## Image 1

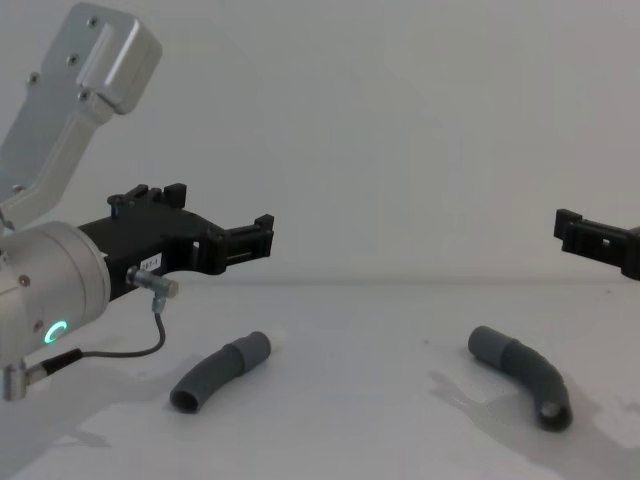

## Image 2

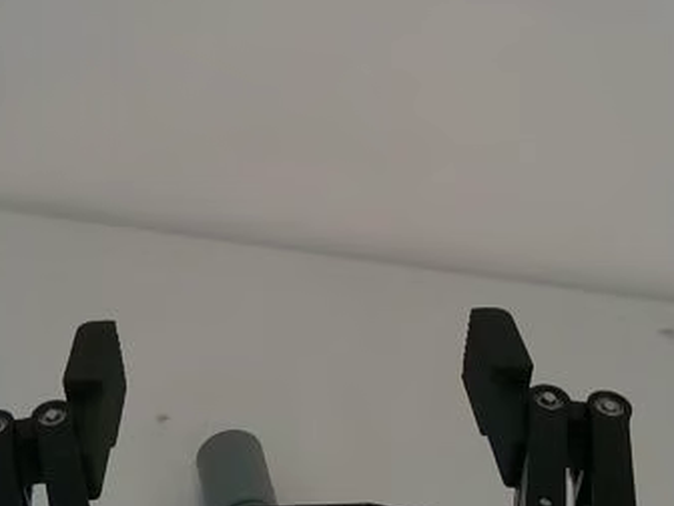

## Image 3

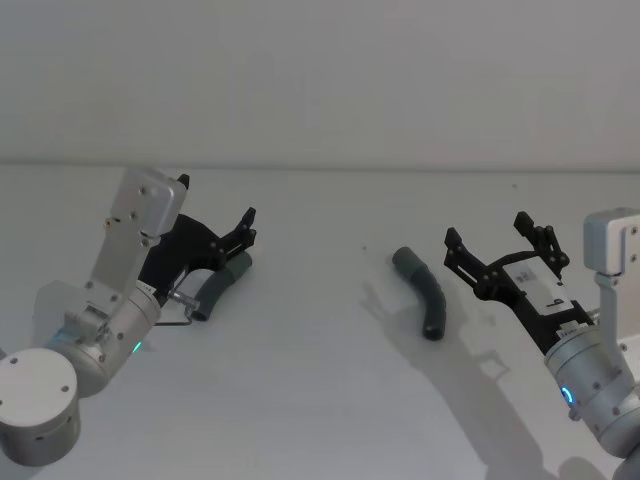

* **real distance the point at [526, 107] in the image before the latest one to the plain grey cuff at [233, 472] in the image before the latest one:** 24.5 cm.
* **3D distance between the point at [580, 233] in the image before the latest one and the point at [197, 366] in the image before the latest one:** 22.6 cm.
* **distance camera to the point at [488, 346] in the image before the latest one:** 16.3 cm.
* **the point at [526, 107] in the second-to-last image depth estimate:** 41.9 cm.
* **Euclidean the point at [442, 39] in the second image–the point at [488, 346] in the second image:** 27.6 cm.
